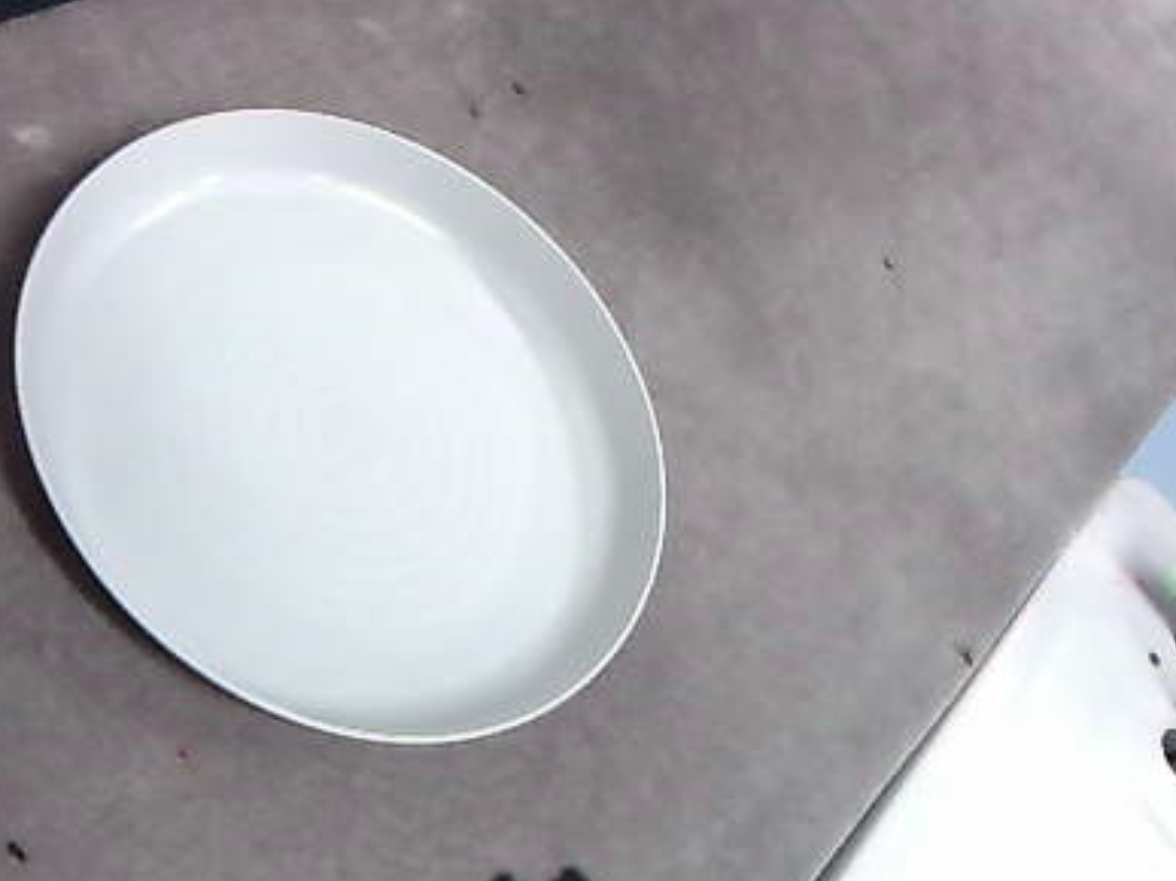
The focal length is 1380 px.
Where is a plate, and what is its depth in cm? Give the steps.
Pixel: (150, 217)
Endpoints: (88, 176), (591, 679)
Apparent size = sqrt((591 - 88)^2 + (679 - 176)^2) = 711 px
True size ≈ 18.7 cm
Distance from the camera = focal length * true size / apparent size = 1380 * 18.7 / 711 = 36.3 cm
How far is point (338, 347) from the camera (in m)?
0.391
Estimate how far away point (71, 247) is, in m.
0.350
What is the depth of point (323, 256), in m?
0.399
